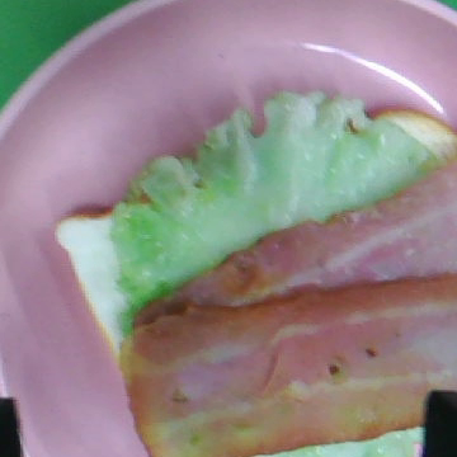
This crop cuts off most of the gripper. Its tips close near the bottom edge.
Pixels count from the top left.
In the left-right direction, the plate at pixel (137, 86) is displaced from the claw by two centimetres to the left.
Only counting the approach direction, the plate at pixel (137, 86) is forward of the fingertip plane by nine centimetres.
